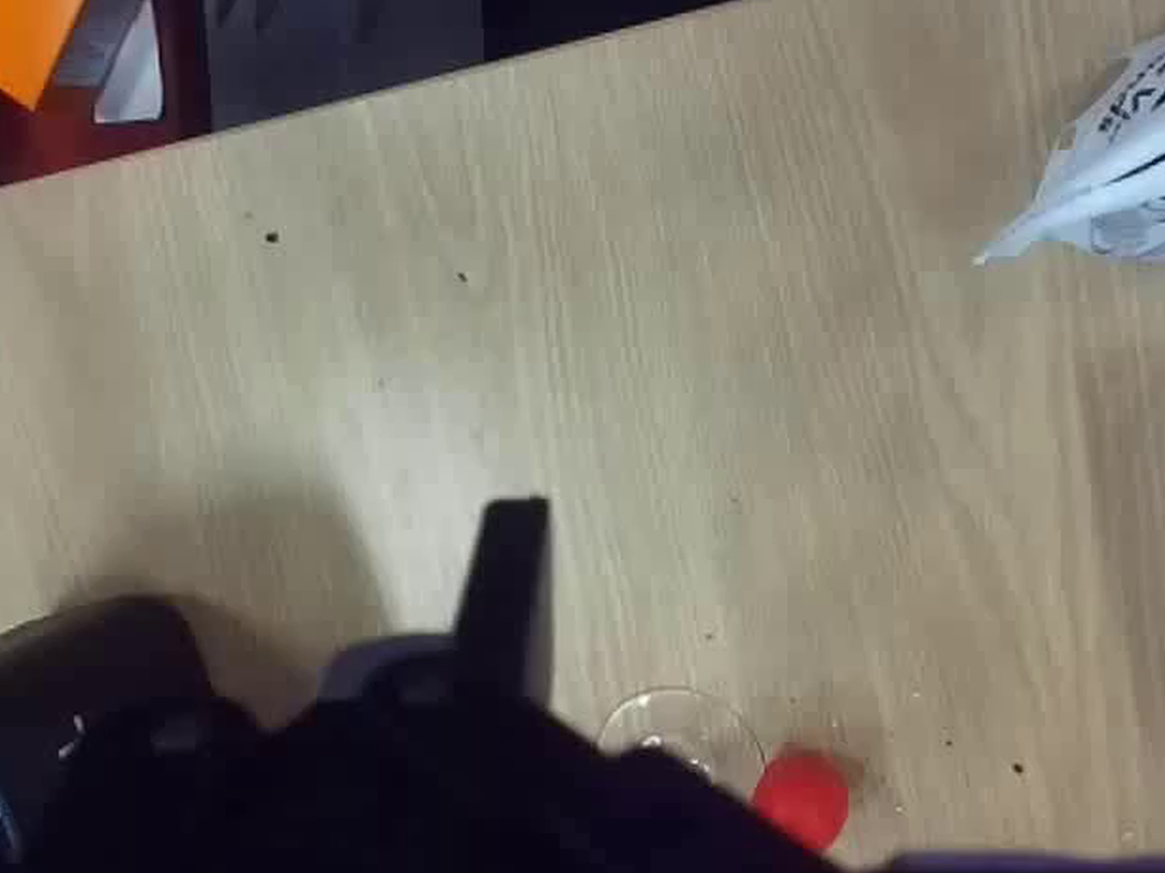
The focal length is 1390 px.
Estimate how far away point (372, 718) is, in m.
0.111
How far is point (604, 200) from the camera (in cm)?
59.4
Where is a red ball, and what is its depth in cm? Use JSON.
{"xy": [803, 792], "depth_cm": 58.3}
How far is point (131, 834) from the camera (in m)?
0.095
